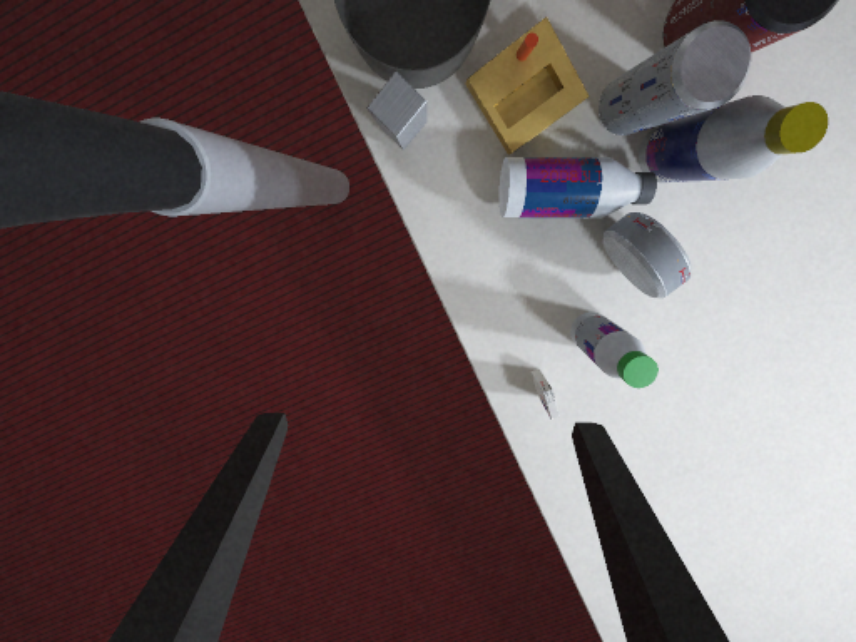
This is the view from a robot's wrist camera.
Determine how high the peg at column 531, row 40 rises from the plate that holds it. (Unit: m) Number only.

0.036

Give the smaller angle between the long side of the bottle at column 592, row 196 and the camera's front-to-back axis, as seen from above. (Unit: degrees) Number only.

89

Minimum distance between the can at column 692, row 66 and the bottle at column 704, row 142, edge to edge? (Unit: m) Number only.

0.009

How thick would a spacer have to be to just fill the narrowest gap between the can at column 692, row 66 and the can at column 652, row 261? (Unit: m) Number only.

0.071

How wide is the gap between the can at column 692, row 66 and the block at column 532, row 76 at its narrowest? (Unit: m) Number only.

0.015

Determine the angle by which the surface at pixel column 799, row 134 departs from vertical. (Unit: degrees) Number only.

90

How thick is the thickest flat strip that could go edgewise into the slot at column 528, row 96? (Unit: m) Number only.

0.025

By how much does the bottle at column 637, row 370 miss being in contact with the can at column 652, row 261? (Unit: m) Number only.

0.041

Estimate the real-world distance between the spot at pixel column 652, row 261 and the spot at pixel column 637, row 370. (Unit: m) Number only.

0.096

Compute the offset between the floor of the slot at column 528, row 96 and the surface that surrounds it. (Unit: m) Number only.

0.016

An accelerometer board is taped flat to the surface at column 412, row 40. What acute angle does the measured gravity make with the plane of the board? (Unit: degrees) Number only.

90

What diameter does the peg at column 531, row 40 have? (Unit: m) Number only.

0.011

